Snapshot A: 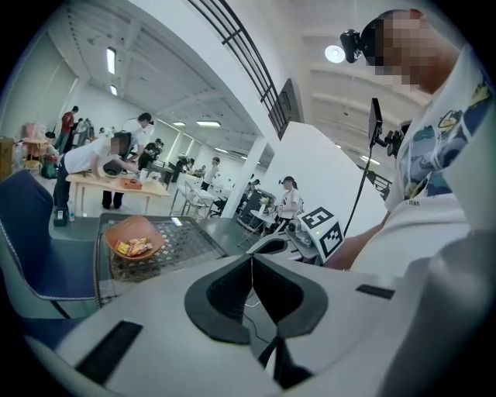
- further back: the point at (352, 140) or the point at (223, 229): The point at (352, 140)
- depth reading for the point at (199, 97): 2.25 m
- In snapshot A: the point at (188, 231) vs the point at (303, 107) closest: The point at (188, 231)
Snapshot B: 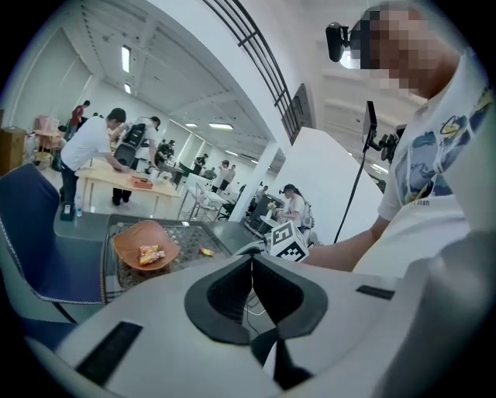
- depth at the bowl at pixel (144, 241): 0.38 m
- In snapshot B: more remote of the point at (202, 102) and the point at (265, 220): The point at (202, 102)
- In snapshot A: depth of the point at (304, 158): 3.24 m
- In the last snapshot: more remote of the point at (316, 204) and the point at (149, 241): The point at (316, 204)
